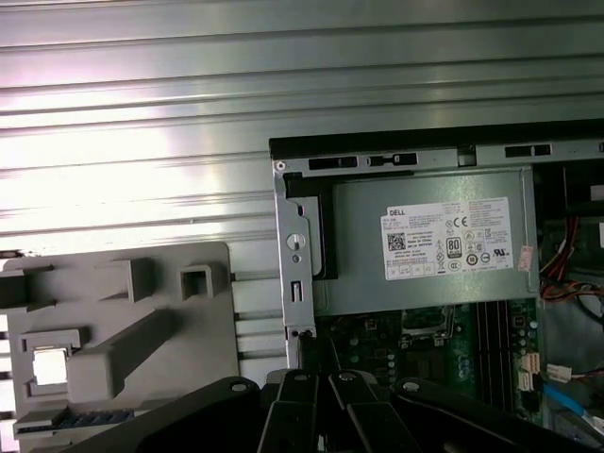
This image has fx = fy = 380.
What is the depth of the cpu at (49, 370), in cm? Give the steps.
Actual span ≈ 3.3 cm
Opposite edges: (49, 349), (49, 384)
Apparent span = 384 − 349 = 35 px
Depth = focal length × actual span / apparent span = 380 × 3.3 / 35 = 35.8 cm
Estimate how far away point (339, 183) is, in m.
0.21
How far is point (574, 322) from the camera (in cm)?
38.7
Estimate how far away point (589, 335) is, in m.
0.39
